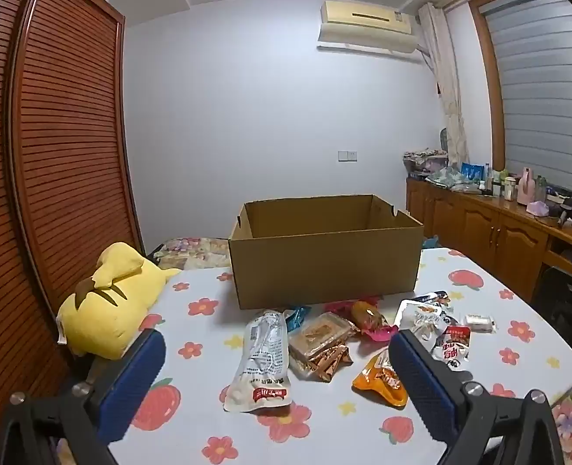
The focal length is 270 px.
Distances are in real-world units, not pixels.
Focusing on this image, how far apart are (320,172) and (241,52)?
4.123 feet

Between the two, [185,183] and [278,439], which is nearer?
[278,439]

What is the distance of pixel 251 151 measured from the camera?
212.2 centimetres

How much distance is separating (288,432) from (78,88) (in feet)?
3.987

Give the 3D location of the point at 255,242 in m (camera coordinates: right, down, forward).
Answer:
(-0.042, 0.015, 0.378)

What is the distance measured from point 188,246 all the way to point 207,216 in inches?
34.48

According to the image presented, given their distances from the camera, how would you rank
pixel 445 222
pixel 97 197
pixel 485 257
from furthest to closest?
pixel 445 222, pixel 485 257, pixel 97 197

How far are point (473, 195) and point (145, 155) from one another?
256.4 centimetres

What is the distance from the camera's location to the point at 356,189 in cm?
231.2

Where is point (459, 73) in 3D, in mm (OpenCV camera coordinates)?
(1501, -1415, 1652)

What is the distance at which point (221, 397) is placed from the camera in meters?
0.254

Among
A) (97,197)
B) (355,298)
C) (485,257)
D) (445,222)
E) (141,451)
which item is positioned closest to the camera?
(141,451)

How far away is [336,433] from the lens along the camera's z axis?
0.667 ft

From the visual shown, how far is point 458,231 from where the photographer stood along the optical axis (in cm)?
161.9

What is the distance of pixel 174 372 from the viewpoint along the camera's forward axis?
28.6cm

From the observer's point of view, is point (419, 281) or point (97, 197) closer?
point (419, 281)

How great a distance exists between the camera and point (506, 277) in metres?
1.146

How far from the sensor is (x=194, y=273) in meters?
0.553

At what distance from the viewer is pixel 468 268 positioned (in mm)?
485

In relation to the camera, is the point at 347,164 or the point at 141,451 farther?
the point at 347,164

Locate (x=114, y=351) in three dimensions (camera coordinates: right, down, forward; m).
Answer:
(-0.398, 0.267, 0.482)

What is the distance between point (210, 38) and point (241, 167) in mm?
1226

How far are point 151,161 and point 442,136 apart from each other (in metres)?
2.649
